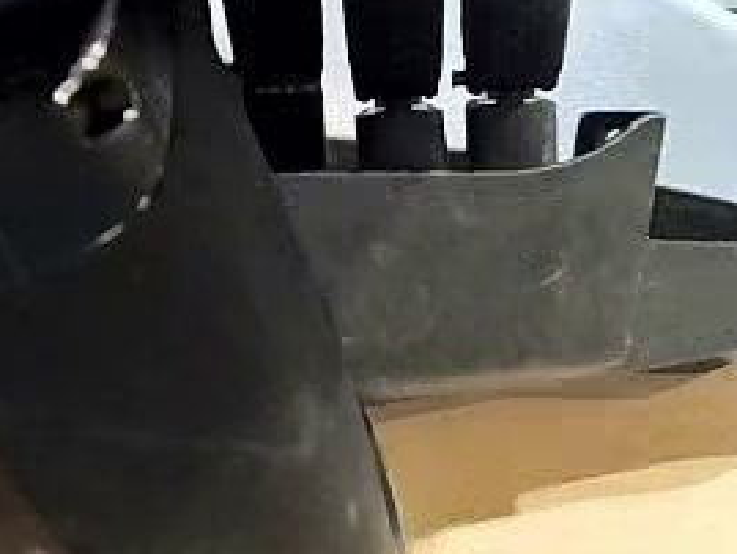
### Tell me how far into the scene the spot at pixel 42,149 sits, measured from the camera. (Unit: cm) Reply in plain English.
The estimated depth of the spot at pixel 42,149 from the camera is 5.9 cm.

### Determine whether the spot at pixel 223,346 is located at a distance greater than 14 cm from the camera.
No.

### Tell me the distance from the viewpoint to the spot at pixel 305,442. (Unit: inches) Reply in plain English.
Relative to the camera, the spot at pixel 305,442 sits at a depth of 3.3 in.

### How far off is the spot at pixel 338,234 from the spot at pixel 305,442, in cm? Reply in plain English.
The real-world distance between the spot at pixel 305,442 and the spot at pixel 338,234 is approximately 2.4 cm.

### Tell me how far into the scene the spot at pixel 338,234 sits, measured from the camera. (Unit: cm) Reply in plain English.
Seen from the camera, the spot at pixel 338,234 lies at a depth of 9.5 cm.

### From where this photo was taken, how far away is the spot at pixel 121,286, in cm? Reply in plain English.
The range from the camera to the spot at pixel 121,286 is 6.7 cm.

